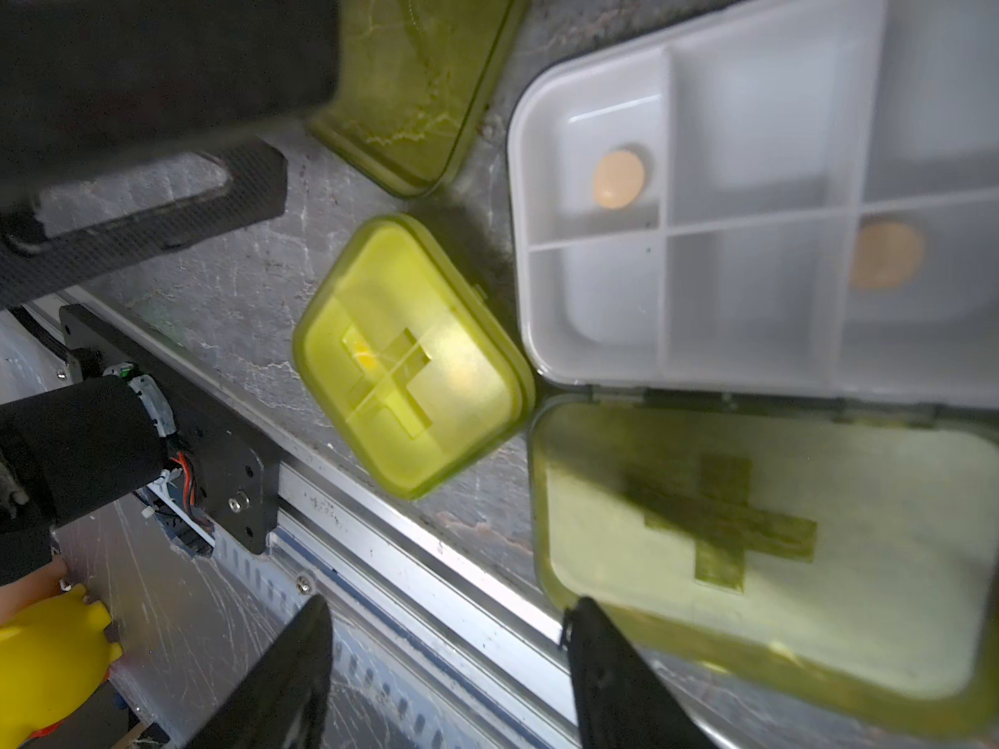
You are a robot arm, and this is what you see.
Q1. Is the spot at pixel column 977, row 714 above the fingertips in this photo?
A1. No.

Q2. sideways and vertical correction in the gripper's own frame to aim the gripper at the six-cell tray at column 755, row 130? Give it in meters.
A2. The gripper should go 0.058m to the right and 0.091m up.

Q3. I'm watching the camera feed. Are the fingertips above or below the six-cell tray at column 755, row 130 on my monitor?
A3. The fingertips appear below the six-cell tray at column 755, row 130 in the image.

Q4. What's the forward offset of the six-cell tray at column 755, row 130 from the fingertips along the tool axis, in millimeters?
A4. The six-cell tray at column 755, row 130 is 32mm ahead.

